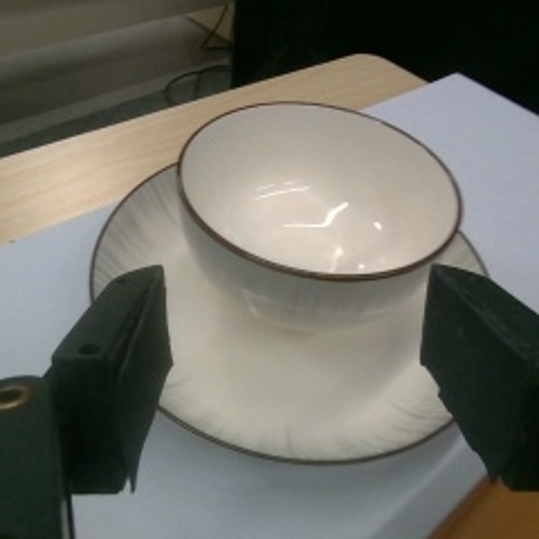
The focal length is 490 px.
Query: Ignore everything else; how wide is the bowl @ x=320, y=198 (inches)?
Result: 4.3 in
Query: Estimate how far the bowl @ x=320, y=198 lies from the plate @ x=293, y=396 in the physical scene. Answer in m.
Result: 0.098 m
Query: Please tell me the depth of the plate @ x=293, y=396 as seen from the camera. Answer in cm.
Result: 20.3 cm
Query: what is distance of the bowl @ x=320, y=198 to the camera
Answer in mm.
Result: 243 mm
